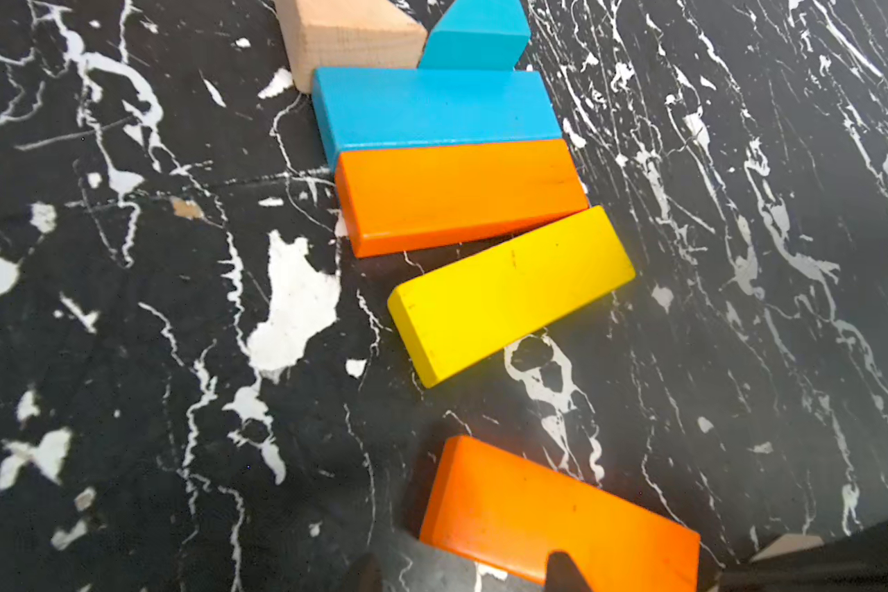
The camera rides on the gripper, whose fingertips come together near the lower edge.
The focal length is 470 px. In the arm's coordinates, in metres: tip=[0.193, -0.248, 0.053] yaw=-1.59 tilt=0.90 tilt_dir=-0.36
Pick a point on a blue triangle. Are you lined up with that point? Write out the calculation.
Blue triangle: pixel (483, 34)
Where the gripper would land if lowered straight down: (415, 558)
Gap right in the image ≈ 0.010 m
Gap up in the image ≈ 0.155 m
Image right, in the arm's axes = (cos(yaw), sin(yaw)) = (cos(-1.59), sin(-1.59)) = (-0.019, -1.000)
Image up, in the arm's axes = (-sin(yaw), cos(yaw)) = (1.000, -0.019)
Move = gap right * image right + gap up * image up = 0.010 * (-0.019, -1.000) + 0.155 * (1.000, -0.019) = (0.155, -0.013) m
Target = tip + move = (0.193, -0.248) + (0.155, -0.013) = (0.348, -0.261) m
Length of the move = sqrt(0.155^2 + (-0.013)^2) = 0.156 m
Lined up (within 0.02 m)? 0.156 >= 0.02, so no
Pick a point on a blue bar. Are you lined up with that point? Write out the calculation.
Blue bar: pixel (377, 109)
Where the gripper would land if lowered straight down: (415, 558)
Gap right in the image ≈ -0.021 m
Gap up in the image ≈ 0.128 m
Image right, in the arm's axes = (cos(yaw), sin(yaw)) = (cos(-1.59), sin(-1.59)) = (-0.019, -1.000)
Image up, in the arm's axes = (-sin(yaw), cos(yaw)) = (1.000, -0.019)
Move = gap right * image right + gap up * image up = -0.021 * (-0.019, -1.000) + 0.128 * (1.000, -0.019) = (0.128, 0.019) m
Target = tip + move = (0.193, -0.248) + (0.128, 0.019) = (0.321, -0.229) m
Length of the move = sqrt(0.128^2 + 0.019^2) = 0.129 m
Lined up (within 0.02 m)? 0.129 >= 0.02, so no
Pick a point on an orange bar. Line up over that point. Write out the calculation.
Orange bar: pixel (506, 511)
Where the gripper would land if lowered straight down: (415, 558)
Gap right in the image ≈ 0.024 m
Gap up in the image ≈ 0.011 m
Image right, in the arm's axes = (cos(yaw), sin(yaw)) = (cos(-1.59), sin(-1.59)) = (-0.019, -1.000)
Image up, in the arm's axes = (-sin(yaw), cos(yaw)) = (1.000, -0.019)
Move = gap right * image right + gap up * image up = 0.024 * (-0.019, -1.000) + 0.011 * (1.000, -0.019) = (0.011, -0.024) m
Target = tip + move = (0.193, -0.248) + (0.011, -0.024) = (0.204, -0.272) m
Length of the move = sqrt(0.011^2 + (-0.024)^2) = 0.026 m
Lined up to begin with (within 0.02 m)? 0.026 >= 0.02, so no
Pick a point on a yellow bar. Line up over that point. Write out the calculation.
Yellow bar: pixel (474, 305)
Where the gripper would land if lowered straight down: (415, 558)
Gap right in the image ≈ 0.014 m
Gap up in the image ≈ 0.068 m
Image right, in the arm's axes = (cos(yaw), sin(yaw)) = (cos(-1.59), sin(-1.59)) = (-0.019, -1.000)
Image up, in the arm's axes = (-sin(yaw), cos(yaw)) = (1.000, -0.019)
Move = gap right * image right + gap up * image up = 0.014 * (-0.019, -1.000) + 0.068 * (1.000, -0.019) = (0.068, -0.015) m
Target = tip + move = (0.193, -0.248) + (0.068, -0.015) = (0.261, -0.263) m
Length of the move = sqrt(0.068^2 + (-0.015)^2) = 0.070 m
Lined up to begin with (within 0.02 m)? 0.070 >= 0.02, so no
